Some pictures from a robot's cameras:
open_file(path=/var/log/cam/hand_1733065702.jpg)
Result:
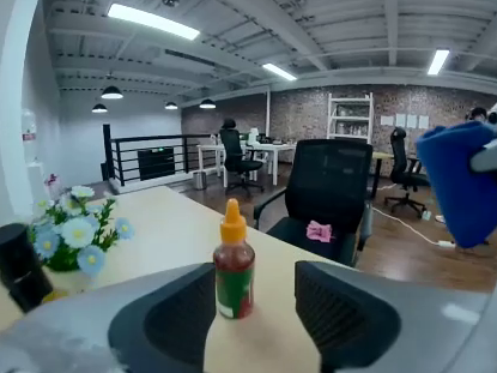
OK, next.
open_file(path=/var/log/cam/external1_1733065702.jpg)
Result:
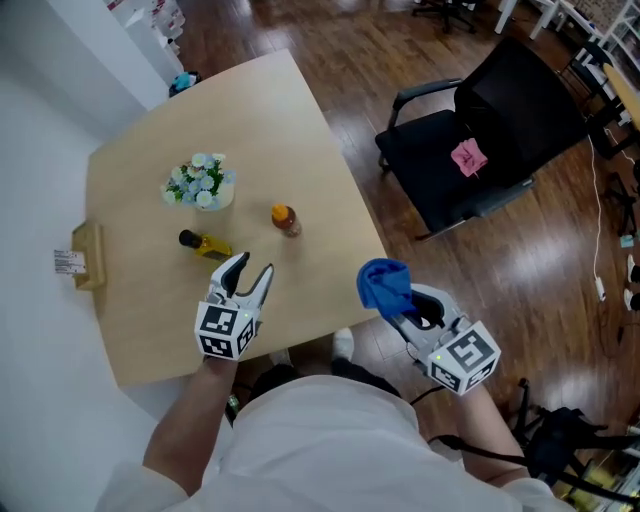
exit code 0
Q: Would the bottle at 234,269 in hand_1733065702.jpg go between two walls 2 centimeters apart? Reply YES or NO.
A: NO
